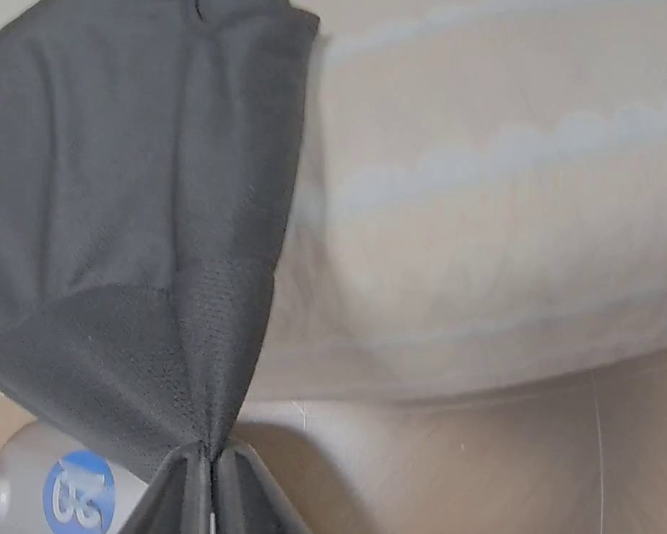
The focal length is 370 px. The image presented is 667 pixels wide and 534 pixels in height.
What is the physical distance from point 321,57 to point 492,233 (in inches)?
4.36

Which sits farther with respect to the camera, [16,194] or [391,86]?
[16,194]

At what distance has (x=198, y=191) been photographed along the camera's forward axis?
0.458 feet

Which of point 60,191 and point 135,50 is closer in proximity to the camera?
point 60,191

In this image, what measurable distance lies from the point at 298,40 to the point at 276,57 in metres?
0.017

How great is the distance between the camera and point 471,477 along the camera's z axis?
47.8cm

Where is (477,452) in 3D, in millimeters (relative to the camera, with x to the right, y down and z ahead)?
(203, 241, 489)

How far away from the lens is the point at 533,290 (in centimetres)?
14.0

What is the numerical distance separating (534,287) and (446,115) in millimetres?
72

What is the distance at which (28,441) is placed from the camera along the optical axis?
0.298m

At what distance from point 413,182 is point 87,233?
158 mm

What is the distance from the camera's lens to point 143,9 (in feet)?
0.719

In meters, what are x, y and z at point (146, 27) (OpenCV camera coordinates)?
(-0.120, -0.171, 0.210)

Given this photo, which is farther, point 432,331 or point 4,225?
point 4,225

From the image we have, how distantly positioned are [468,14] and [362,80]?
0.067 metres

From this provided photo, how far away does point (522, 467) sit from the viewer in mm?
467

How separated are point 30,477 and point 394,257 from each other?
0.418 meters

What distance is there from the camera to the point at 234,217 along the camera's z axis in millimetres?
130

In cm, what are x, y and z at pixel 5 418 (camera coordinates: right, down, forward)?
(-68.9, 35.6, 57.8)

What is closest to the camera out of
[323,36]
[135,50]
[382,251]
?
[382,251]

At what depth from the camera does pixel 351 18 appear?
17.7cm

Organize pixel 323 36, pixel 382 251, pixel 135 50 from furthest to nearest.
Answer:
pixel 135 50 → pixel 323 36 → pixel 382 251

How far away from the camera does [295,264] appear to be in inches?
6.02
